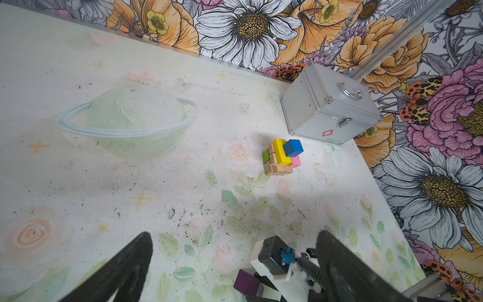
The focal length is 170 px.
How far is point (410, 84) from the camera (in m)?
0.632
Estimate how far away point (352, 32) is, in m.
0.625
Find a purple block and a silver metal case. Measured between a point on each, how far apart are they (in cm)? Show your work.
Purple block: pixel (247, 282), depth ≈ 30.0 cm
Silver metal case: pixel (328, 110), depth ≈ 47.5 cm
Difference across the image ≈ 39.9 cm
Depth difference = 47.5 − 30.0 = 17.5 cm
Straight-line distance = √(difference across the image² + depth difference²) = √(39.9² + 17.5²) = 43.6 cm
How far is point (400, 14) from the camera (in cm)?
60.0
